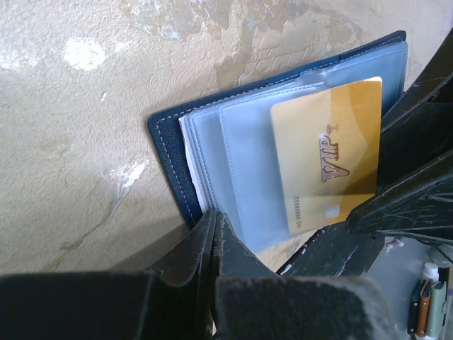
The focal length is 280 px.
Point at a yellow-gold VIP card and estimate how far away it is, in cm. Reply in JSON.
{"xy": [326, 130], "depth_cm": 14.0}
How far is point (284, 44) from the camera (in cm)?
17.5
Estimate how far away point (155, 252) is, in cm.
13.4
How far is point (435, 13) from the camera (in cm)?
40.1
